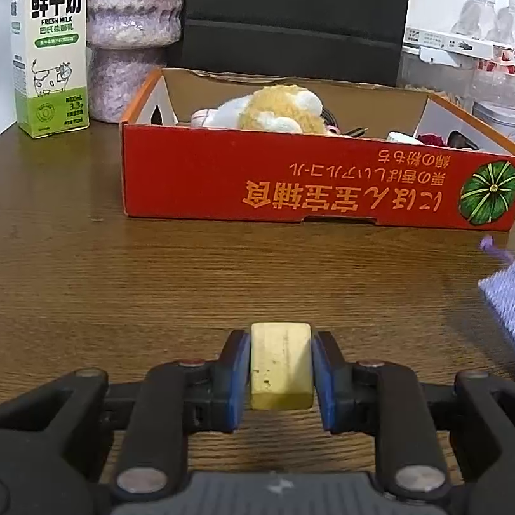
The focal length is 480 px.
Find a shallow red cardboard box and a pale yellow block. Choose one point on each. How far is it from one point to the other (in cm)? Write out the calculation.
Shallow red cardboard box: pixel (180, 170), depth ≈ 31.5 cm
Pale yellow block: pixel (282, 347), depth ≈ 13.9 cm
Gap in the image plane ≈ 10.1 cm
Depth gap = 31.5 - 13.9 = 17.6 cm
Distance = √(gap in the image plane² + depth gap²) = √(10.1² + 17.6²) = 20.3 cm
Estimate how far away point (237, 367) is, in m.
0.107
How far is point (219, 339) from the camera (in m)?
0.234
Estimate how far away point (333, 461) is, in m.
0.174
